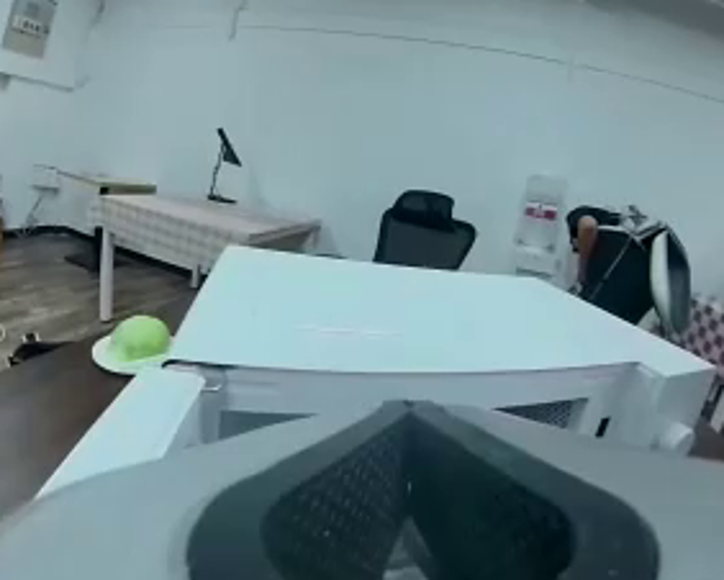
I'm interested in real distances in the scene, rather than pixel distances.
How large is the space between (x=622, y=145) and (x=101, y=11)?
4.746 m

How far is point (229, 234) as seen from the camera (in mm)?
1802

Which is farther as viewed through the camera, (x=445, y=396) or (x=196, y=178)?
(x=196, y=178)

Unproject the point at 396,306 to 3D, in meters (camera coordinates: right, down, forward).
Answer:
(0.031, 0.016, 0.356)

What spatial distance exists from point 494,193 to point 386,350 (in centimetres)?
236.5

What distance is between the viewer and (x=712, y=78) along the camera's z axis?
1.766m

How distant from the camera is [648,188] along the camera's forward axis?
82.11 inches

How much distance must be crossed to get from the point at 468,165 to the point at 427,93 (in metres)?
0.570

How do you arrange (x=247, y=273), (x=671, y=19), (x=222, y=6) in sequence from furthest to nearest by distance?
(x=222, y=6)
(x=671, y=19)
(x=247, y=273)

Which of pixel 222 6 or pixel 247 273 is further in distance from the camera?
pixel 222 6

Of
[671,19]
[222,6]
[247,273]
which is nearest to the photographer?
[247,273]

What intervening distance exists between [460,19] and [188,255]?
7.457 ft

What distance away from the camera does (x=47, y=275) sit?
262.9 cm

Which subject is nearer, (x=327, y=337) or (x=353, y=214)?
(x=327, y=337)

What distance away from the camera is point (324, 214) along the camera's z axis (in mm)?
2704

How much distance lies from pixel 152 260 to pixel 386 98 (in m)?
2.458

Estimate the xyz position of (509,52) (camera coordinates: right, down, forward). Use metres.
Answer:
(0.968, -1.553, 2.123)

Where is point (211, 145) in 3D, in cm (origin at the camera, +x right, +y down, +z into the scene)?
(-120.4, -110.0, 282.5)

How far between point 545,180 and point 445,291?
218.8 centimetres

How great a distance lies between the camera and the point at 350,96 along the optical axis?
2.472m

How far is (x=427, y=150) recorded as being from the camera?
242.2 cm

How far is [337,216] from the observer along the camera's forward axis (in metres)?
2.683

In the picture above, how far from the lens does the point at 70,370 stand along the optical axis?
0.543 m
